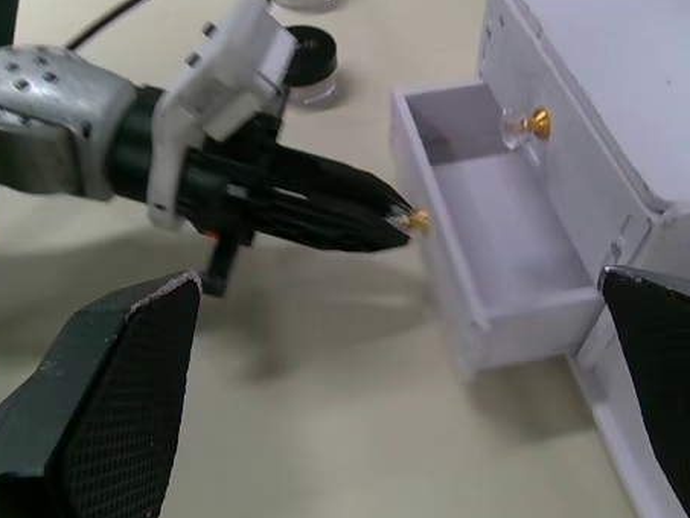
depth at the spot at pixel (x=631, y=99) - 0.216 m.
distance from camera to the spot at pixel (x=102, y=310) - 0.078 m.
measured depth of the spot at pixel (x=515, y=241) - 0.311 m.
